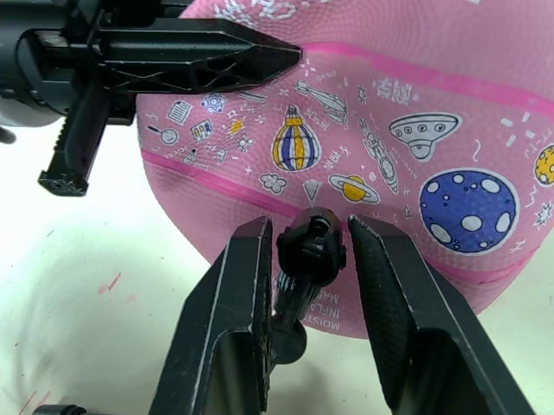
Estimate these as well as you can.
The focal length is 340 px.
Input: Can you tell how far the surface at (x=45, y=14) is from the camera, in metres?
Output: 0.101 m
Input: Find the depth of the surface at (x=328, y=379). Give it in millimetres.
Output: 178 mm
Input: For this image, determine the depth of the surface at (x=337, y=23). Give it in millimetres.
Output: 102 mm
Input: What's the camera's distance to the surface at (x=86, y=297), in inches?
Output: 10.0 in
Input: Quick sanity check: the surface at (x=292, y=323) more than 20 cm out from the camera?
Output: no
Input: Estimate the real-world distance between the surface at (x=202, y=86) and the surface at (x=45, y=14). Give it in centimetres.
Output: 5.0 cm
